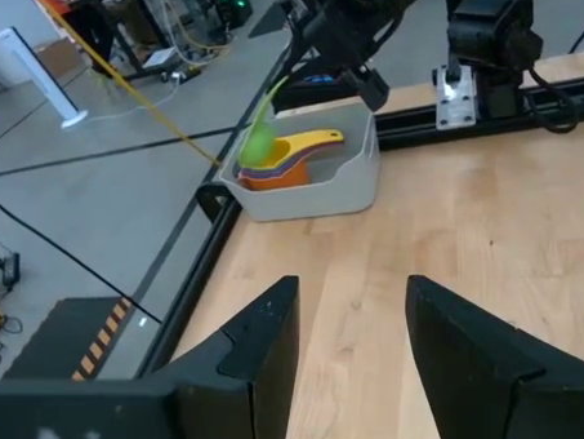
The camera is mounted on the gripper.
Pixel x=184, y=91 lies at roughly 3.7m from the camera.
The photo places pixel x=224, y=49 at a depth of 4.2m.
In this image, the depth of pixel x=106, y=222 is roughly 2.5m.
